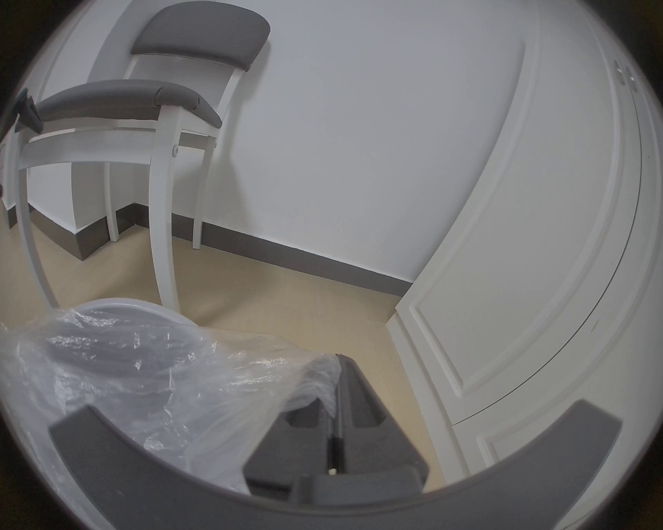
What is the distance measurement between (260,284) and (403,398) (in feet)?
1.794

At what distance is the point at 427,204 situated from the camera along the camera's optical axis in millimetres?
623

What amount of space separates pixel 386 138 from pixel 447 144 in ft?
0.807

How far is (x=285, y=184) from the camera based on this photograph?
52.8 centimetres

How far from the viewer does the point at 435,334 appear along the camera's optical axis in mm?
413

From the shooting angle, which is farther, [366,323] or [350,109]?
[366,323]

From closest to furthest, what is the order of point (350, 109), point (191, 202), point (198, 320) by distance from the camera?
1. point (198, 320)
2. point (350, 109)
3. point (191, 202)

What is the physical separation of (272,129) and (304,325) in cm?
58.3

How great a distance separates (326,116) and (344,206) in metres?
0.294

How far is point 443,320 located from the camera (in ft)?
1.322

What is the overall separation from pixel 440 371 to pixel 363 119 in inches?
28.75

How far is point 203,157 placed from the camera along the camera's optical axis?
39.0cm

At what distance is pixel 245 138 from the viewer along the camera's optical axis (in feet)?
1.416

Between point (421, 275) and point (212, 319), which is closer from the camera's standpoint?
point (212, 319)

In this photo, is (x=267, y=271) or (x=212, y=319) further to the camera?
(x=267, y=271)

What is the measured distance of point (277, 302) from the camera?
52.8 cm

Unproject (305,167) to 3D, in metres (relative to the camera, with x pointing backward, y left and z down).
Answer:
(-0.510, 0.081, -0.306)

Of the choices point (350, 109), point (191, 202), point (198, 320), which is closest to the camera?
point (198, 320)

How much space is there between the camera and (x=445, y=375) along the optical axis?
34.1cm

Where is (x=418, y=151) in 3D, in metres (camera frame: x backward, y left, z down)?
(-0.514, -0.296, -0.390)

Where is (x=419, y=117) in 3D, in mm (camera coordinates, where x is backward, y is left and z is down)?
(-448, -291, -490)

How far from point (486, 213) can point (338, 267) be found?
539 mm

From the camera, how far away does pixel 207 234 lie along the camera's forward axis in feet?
1.836
